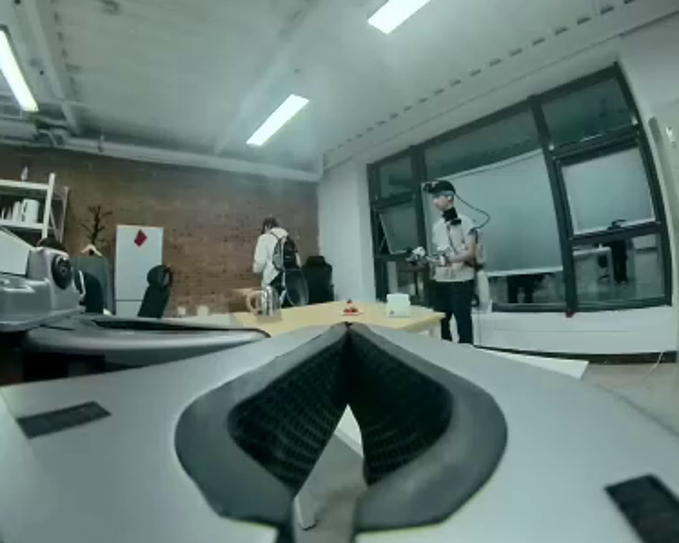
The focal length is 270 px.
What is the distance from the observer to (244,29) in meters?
1.55

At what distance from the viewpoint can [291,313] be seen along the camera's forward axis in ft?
6.57

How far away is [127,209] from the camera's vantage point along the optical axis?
3297mm

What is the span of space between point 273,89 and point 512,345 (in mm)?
3628

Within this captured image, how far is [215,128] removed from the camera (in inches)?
126.63

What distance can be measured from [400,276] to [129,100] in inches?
164.59

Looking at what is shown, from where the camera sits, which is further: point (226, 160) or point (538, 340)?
point (226, 160)

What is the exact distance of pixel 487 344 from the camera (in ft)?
8.91

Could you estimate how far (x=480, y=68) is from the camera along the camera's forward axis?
2089mm

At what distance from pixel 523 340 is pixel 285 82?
3.53 m

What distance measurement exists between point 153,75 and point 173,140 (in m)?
1.65

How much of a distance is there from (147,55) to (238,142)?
2074 millimetres

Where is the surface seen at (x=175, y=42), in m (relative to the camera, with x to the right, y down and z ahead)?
(-1.439, -1.802, 1.571)

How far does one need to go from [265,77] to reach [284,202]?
2.73m

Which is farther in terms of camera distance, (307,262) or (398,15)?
(307,262)

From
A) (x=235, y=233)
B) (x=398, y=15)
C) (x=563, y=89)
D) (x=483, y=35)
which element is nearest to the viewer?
(x=398, y=15)

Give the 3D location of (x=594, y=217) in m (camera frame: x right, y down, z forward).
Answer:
(2.383, -0.356, 1.963)

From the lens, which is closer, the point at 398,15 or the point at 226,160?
the point at 398,15

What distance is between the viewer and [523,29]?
1.47 m

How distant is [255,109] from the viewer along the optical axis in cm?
282.6

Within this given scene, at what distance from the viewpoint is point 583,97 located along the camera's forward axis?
5.706ft

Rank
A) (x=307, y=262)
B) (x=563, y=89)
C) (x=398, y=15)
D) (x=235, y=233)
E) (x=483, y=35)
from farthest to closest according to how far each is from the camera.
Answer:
1. (x=307, y=262)
2. (x=235, y=233)
3. (x=563, y=89)
4. (x=483, y=35)
5. (x=398, y=15)

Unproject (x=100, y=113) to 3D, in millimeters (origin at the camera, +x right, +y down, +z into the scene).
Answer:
(-3054, -1740, 2418)
